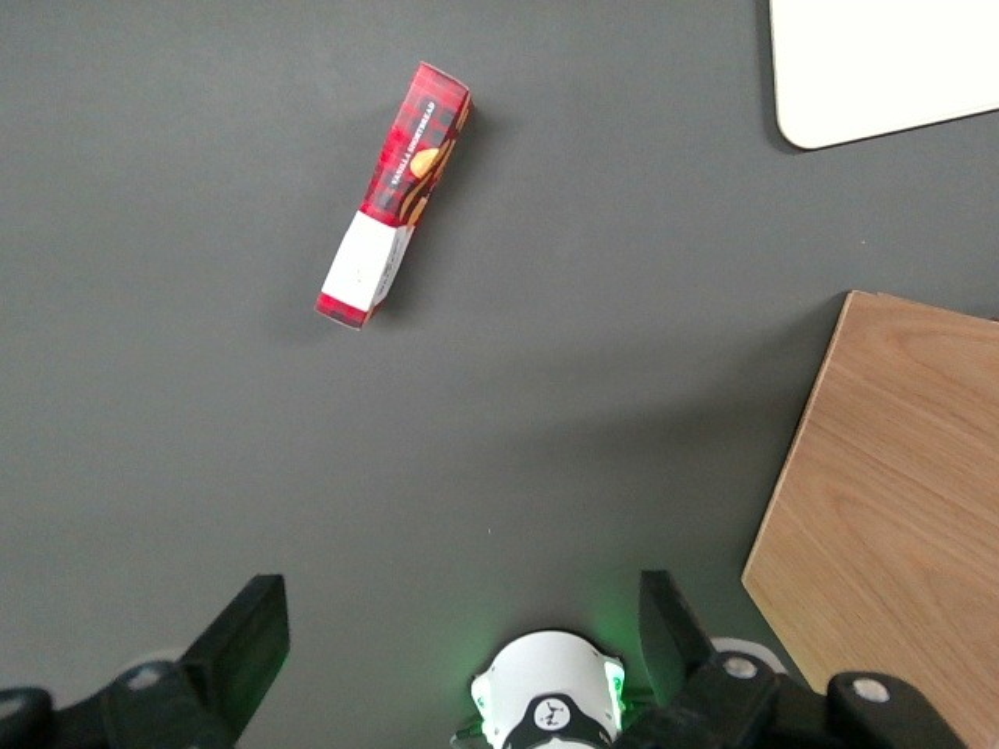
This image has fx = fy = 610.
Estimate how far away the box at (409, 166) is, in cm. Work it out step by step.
True size ≈ 21.3 cm
Endpoints: (340, 322), (449, 77)
Apparent size = √((449 - 340)² + (322 - 77)²) = 268 px
Distance = focal length × true size / apparent size = 610 × 21.3 / 268 = 48.5 cm
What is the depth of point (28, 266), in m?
0.574
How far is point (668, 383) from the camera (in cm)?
63.6
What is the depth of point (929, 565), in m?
0.455
